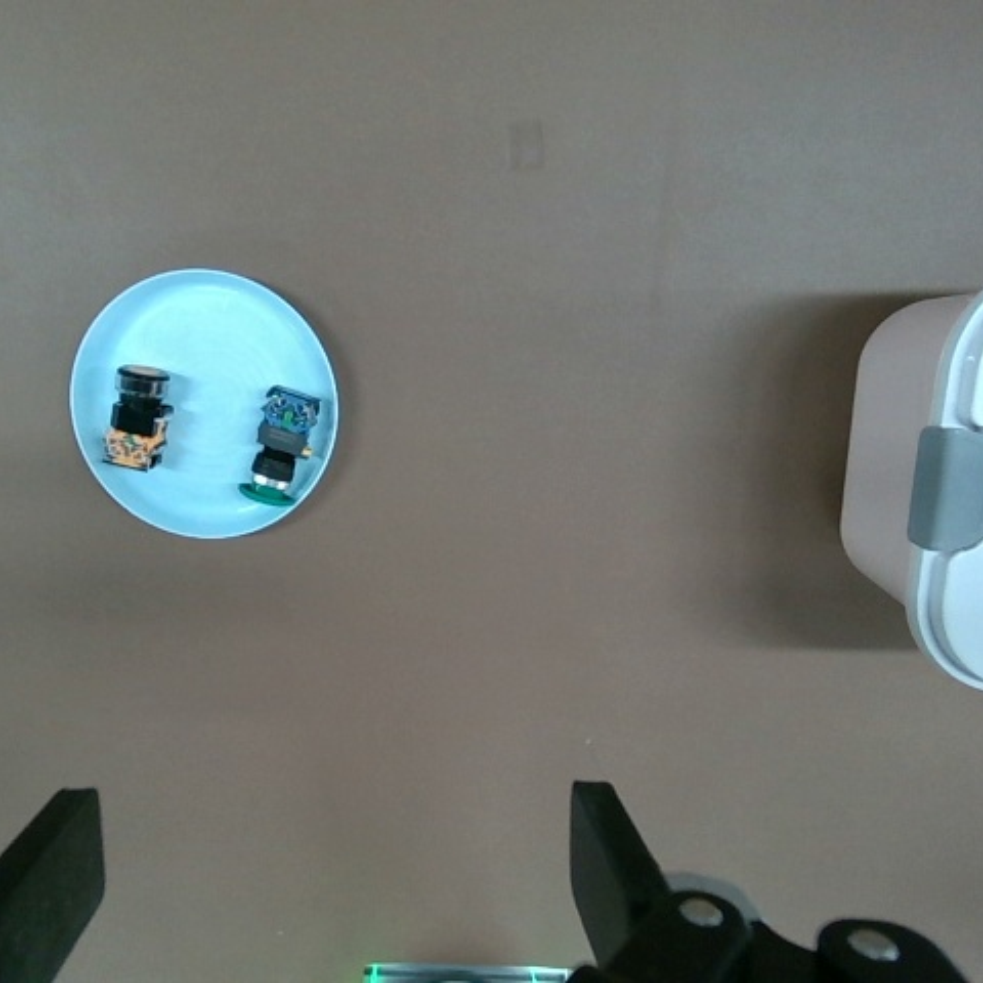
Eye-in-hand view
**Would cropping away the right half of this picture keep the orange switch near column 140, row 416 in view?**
yes

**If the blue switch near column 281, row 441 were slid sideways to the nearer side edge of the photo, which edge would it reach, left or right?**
left

